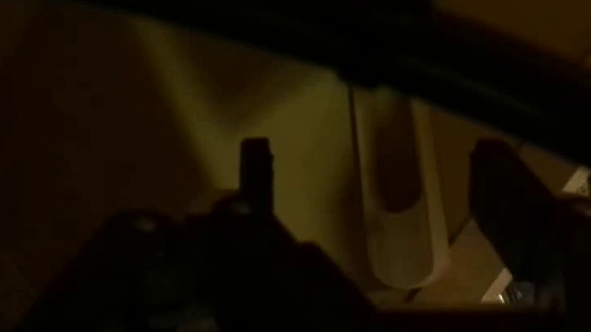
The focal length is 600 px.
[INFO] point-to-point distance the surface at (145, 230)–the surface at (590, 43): 172 mm.
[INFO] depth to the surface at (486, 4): 234 mm.
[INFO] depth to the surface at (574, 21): 218 mm.
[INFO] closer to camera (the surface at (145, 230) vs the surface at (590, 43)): The surface at (145, 230).
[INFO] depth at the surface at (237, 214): 120 mm.
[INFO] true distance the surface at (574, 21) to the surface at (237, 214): 160 mm.
